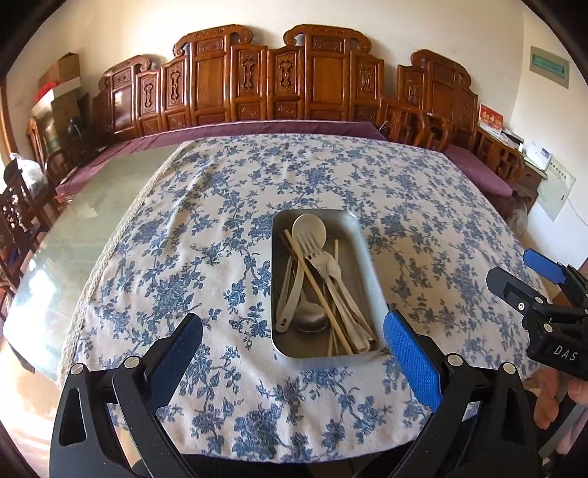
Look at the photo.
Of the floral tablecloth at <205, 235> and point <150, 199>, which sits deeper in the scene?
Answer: point <150, 199>
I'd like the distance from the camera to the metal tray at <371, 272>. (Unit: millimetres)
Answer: 263 mm
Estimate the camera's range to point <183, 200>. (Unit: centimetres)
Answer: 41.9 cm
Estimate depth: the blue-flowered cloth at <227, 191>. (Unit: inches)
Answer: 17.6 in
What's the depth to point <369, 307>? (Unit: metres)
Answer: 0.275 m
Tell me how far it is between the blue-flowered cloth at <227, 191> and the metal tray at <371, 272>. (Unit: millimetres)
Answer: 331 mm
